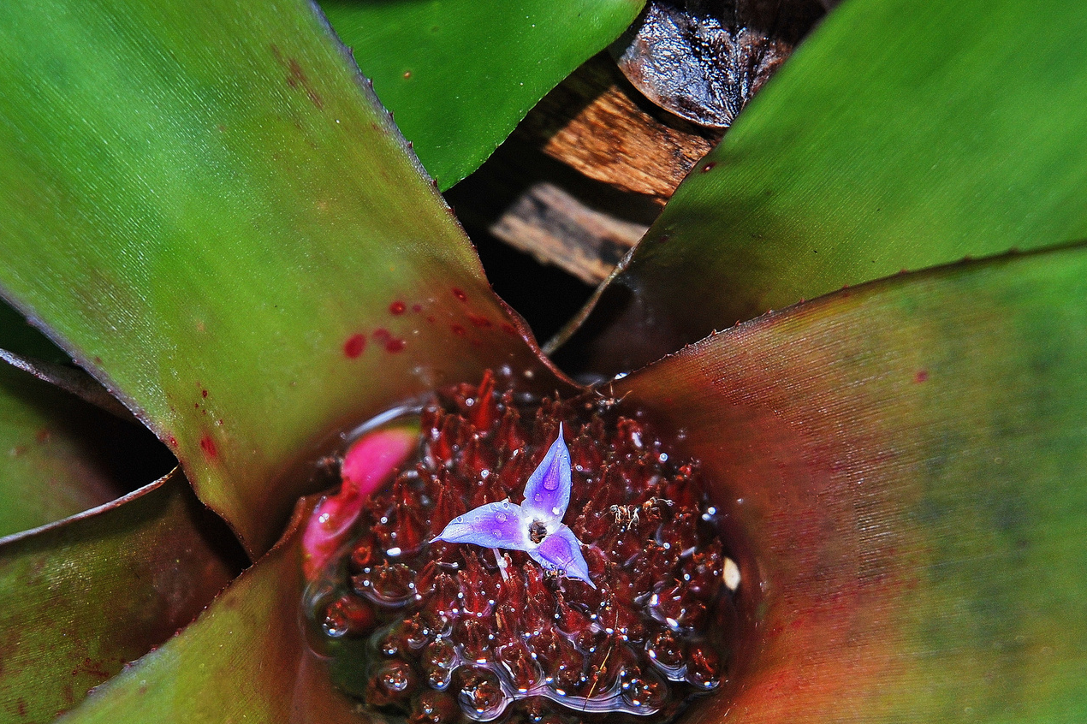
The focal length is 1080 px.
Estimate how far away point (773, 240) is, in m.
0.133
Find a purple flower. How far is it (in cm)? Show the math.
Location: (531, 519)
Opposite edges: (432, 541), (569, 504)
Span in the image = sqrt((569 - 432)^2 + (541 - 504)^2) = 142 px
Physical span: about 1.5 cm
Depth = focal length * physical span / span in the image = 1080 * 1.5 / 142 = 11.4 cm
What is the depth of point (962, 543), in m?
0.110
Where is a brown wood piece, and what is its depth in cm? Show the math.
Location: (616, 133)
Opposite edges: (538, 105), (696, 160)
Span in the image = sqrt((696 - 538)^2 + (160 - 105)^2) = 167 px
Physical span: about 2.7 cm
Depth = focal length * physical span / span in the image = 1080 * 2.7 / 167 = 17.5 cm
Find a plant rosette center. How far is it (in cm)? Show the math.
Location: (519, 575)
Opposite edges: (304, 543), (730, 608)
Span in the image = sqrt((730 - 304)^2 + (608 - 543)^2) = 431 px
Physical span: about 5.8 cm
Depth = focal length * physical span / span in the image = 1080 * 5.8 / 431 = 14.5 cm
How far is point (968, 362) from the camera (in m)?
0.110
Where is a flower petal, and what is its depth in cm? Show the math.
Location: (490, 527)
Opposite edges: (432, 540), (529, 525)
Span in the image = sqrt((529 - 432)^2 + (540 - 525)^2) = 98 px
Physical span: about 1.1 cm
Depth = focal length * physical span / span in the image = 1080 * 1.1 / 98 = 12.1 cm
